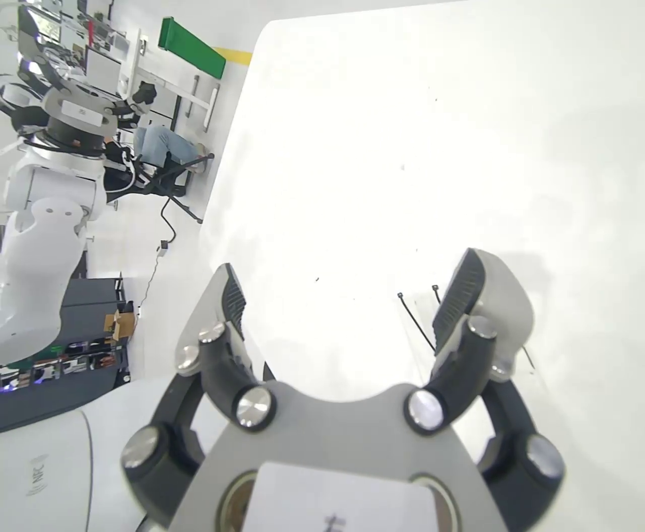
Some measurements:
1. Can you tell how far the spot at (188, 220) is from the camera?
101.2 inches
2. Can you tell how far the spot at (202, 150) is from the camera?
90.6 inches
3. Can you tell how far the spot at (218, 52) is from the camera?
87.5 inches
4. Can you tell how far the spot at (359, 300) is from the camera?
11.9 inches
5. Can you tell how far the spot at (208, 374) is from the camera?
2.7 inches
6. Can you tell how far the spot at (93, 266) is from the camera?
168.7 inches
